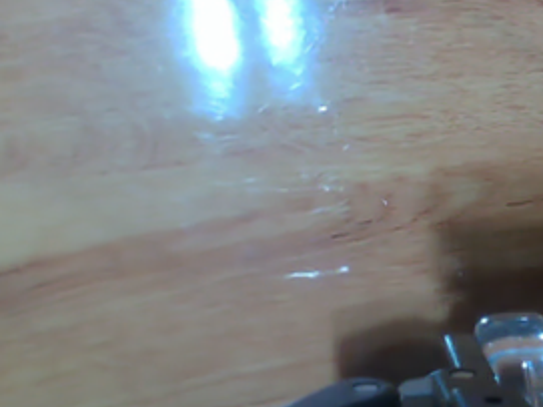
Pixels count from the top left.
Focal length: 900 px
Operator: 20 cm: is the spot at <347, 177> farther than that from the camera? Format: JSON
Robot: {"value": true}
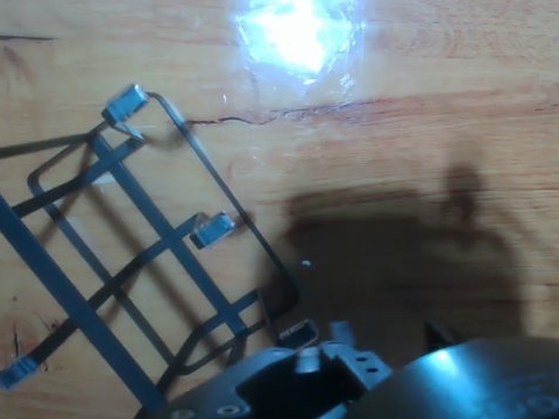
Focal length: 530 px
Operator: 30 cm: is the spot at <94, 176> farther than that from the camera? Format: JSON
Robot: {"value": true}
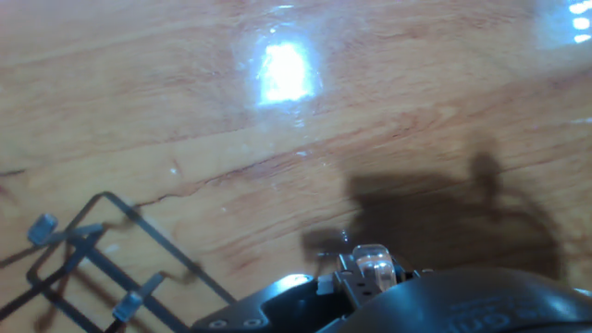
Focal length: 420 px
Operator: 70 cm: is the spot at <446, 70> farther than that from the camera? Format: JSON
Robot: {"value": false}
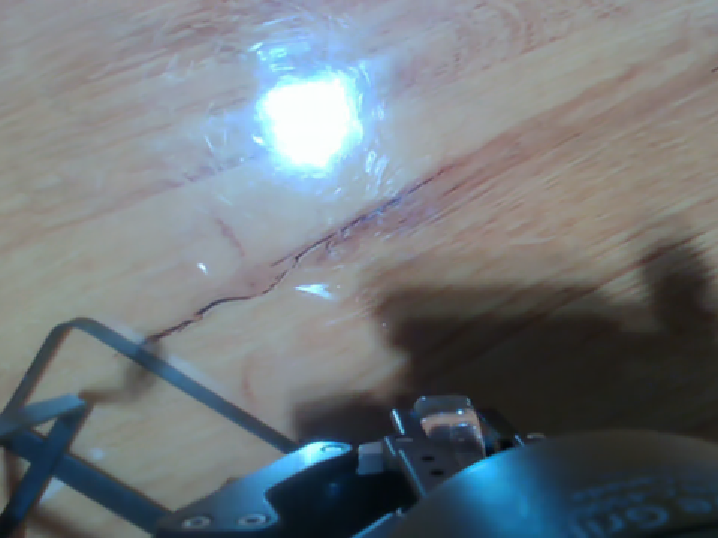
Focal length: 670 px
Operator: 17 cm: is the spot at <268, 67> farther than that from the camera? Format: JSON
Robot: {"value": true}
